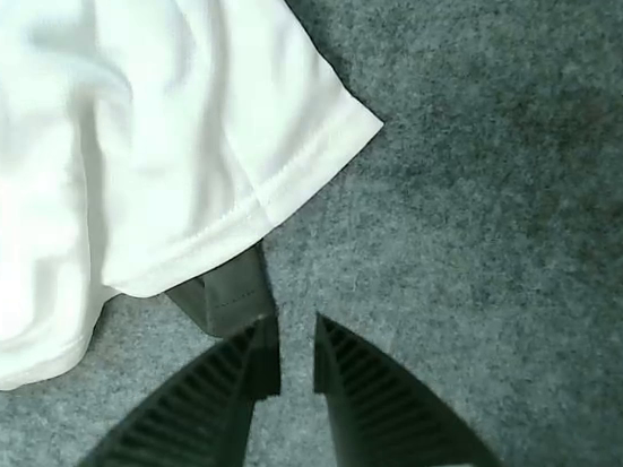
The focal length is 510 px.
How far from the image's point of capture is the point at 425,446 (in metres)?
0.086

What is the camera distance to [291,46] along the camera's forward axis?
0.655ft

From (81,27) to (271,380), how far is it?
0.465ft

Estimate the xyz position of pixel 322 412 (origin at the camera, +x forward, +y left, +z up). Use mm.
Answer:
(245, -5, -86)

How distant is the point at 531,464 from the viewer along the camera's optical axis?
23.9cm

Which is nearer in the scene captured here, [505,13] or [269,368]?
[269,368]

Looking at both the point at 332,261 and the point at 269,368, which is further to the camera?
the point at 332,261

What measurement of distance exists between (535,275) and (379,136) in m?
0.094

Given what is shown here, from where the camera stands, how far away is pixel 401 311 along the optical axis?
9.25 inches

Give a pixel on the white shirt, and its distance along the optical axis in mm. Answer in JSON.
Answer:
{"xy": [119, 143], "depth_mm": 197}

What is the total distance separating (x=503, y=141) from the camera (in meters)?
0.224

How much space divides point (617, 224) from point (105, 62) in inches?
8.67

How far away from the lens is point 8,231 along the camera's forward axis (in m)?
0.206

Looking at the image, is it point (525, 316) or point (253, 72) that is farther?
point (525, 316)

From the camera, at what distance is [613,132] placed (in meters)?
0.220

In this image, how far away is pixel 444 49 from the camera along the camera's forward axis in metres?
0.220

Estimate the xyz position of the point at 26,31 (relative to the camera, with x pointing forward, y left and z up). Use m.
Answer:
(0.172, 0.095, 0.067)

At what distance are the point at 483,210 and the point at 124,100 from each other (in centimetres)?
15.6
